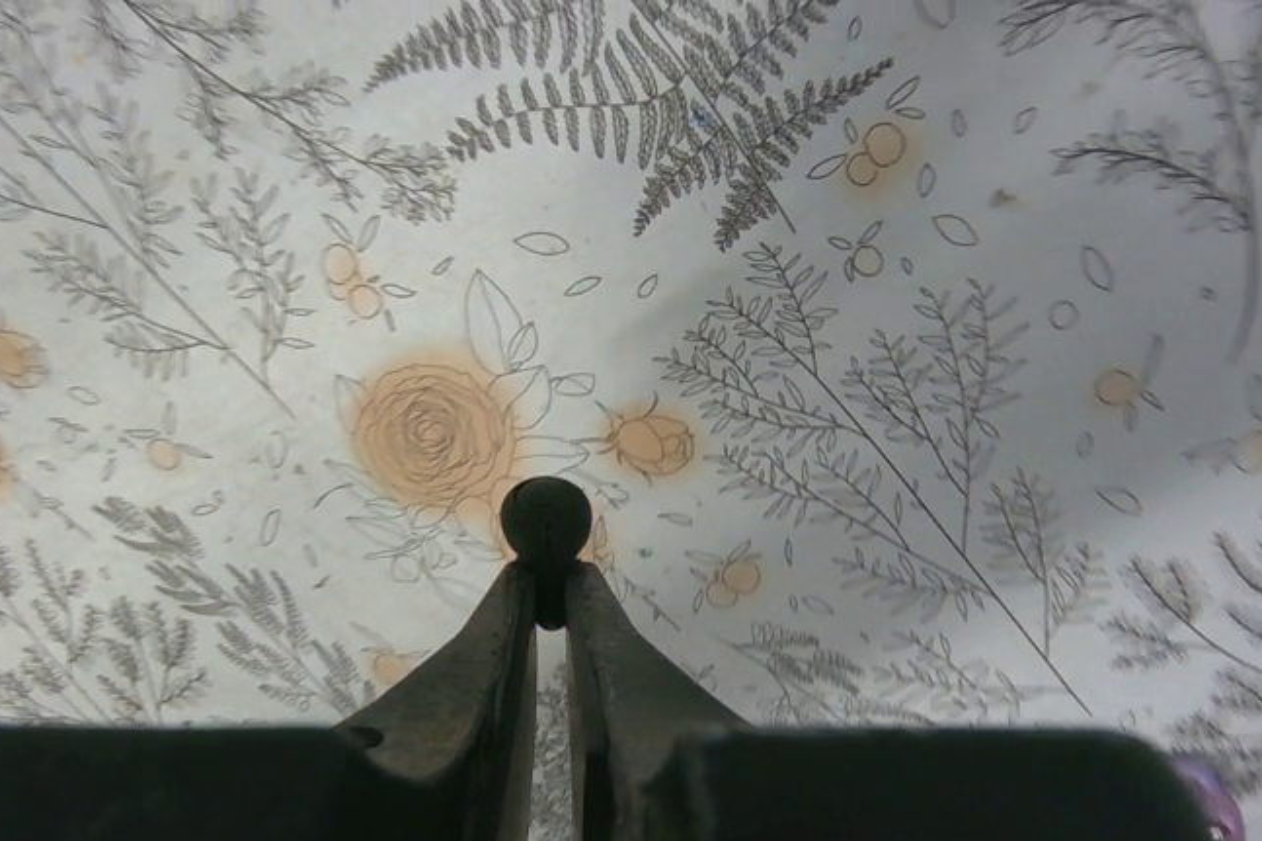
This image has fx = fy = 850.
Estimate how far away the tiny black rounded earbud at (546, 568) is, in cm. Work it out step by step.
Actual span: about 2.5 cm
Edge pixels: (546, 477), (546, 627)
Apparent span = 627 - 477 = 150 px
Distance from the camera = focal length * actual span / apparent span = 850 * 2.5 / 150 = 14.2 cm
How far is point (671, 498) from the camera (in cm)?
21.7
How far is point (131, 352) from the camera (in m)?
0.22
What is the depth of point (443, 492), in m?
0.23
